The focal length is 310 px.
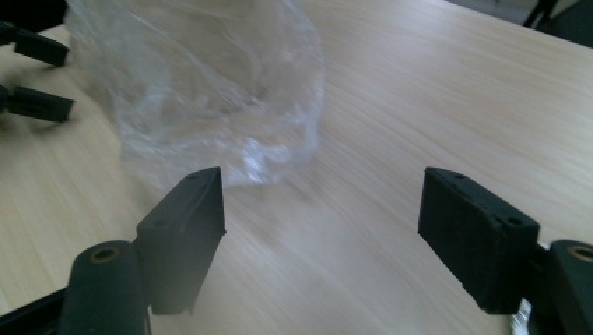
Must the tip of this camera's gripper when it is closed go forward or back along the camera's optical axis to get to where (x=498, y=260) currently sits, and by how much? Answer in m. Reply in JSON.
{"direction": "back", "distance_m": 0.044}

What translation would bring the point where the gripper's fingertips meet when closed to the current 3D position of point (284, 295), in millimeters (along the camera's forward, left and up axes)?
(70, 16, -70)

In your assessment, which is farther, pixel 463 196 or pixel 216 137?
pixel 216 137

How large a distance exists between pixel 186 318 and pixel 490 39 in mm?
404

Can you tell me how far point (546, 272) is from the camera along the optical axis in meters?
0.063

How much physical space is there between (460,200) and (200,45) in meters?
0.229

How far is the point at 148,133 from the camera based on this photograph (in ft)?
0.839

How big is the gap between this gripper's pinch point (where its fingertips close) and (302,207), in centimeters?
10.8

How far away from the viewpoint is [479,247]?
0.243ft

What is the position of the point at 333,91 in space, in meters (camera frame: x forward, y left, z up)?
(0.293, -0.036, 0.073)

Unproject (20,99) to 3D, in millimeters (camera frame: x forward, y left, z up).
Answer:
(244, 222, 54)

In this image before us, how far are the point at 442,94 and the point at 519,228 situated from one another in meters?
0.253

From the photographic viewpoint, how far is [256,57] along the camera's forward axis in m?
0.258

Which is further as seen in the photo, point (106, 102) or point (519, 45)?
point (519, 45)

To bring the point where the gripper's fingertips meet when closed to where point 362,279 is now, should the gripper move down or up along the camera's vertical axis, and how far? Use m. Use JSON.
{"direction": "down", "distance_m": 0.063}

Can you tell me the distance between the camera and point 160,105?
10.01 inches

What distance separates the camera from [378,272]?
0.189 m

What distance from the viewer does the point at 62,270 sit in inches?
7.61

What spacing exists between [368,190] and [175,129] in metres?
0.166

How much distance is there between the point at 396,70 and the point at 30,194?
33.8cm

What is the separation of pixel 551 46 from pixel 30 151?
52.6 centimetres

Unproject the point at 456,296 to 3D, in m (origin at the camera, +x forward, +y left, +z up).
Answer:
(0.180, -0.096, -0.077)

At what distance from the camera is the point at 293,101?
0.272m

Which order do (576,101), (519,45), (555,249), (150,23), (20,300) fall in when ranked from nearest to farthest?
(555,249), (20,300), (150,23), (576,101), (519,45)

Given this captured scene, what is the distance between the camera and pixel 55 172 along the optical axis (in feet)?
0.787

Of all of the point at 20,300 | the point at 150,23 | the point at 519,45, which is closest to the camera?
the point at 20,300

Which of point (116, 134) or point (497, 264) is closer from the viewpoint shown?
point (497, 264)
